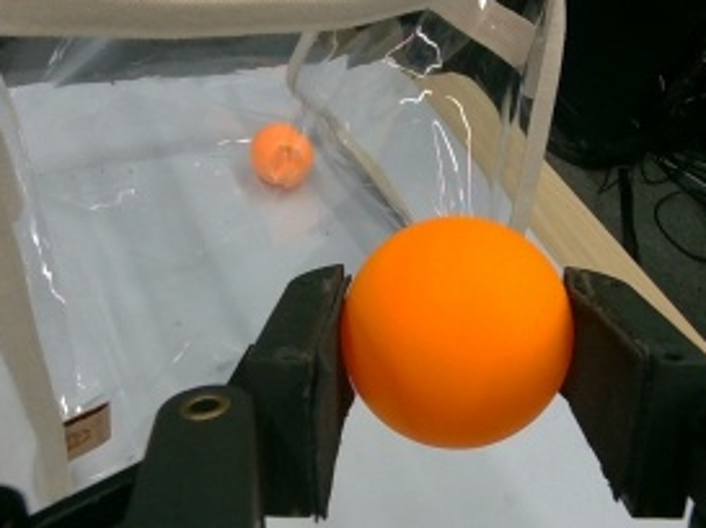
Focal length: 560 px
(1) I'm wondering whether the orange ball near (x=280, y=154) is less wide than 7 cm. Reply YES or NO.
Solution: YES.
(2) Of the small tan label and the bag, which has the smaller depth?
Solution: small tan label
